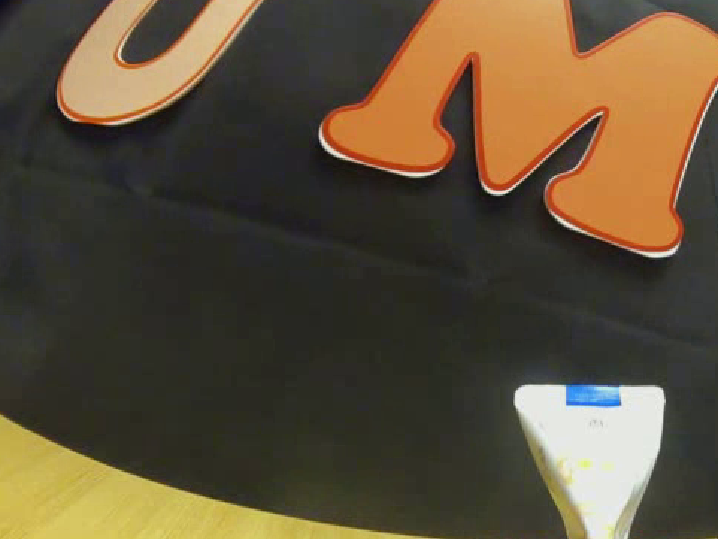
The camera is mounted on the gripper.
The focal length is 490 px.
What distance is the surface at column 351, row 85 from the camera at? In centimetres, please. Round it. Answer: Roughly 43 centimetres.
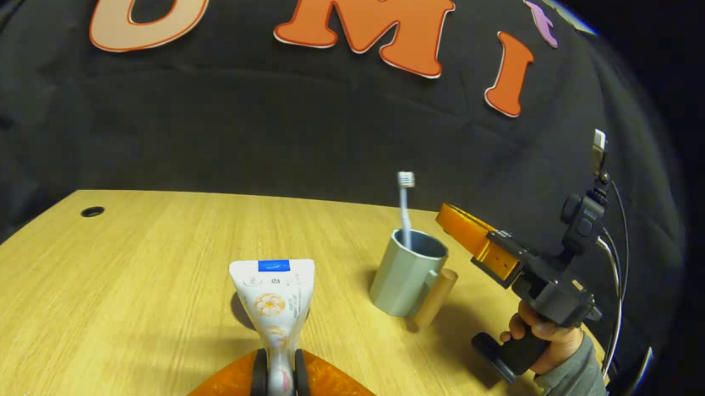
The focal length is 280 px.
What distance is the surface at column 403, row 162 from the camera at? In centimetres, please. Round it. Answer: Roughly 69 centimetres.
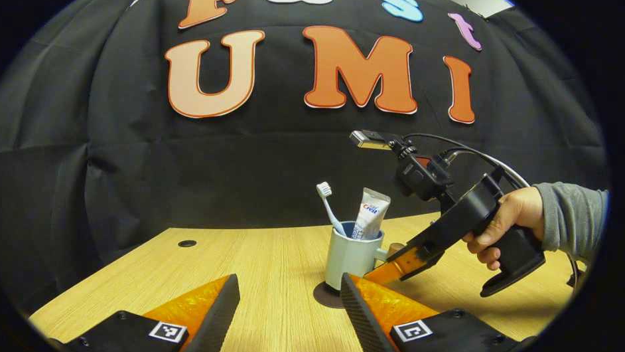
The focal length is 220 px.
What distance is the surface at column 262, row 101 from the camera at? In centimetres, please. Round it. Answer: Roughly 54 centimetres.
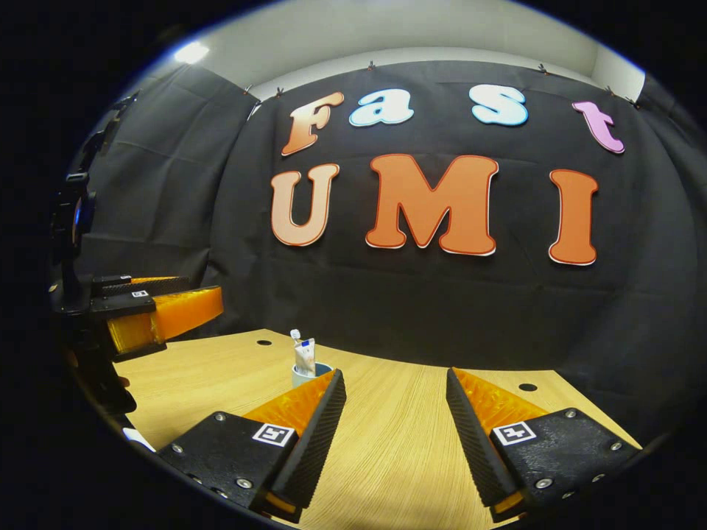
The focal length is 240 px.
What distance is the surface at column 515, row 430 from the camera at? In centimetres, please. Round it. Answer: Roughly 5 centimetres.
